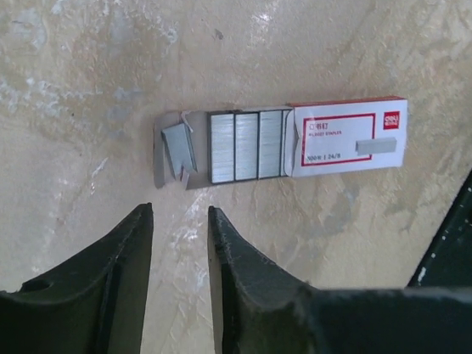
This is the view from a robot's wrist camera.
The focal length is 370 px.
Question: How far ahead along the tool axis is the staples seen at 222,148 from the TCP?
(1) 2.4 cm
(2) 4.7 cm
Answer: (2)

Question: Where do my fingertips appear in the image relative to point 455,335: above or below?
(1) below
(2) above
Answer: (2)

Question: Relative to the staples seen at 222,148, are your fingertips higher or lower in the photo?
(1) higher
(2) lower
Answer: (2)

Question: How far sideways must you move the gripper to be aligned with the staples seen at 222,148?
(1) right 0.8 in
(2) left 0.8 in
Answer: (1)

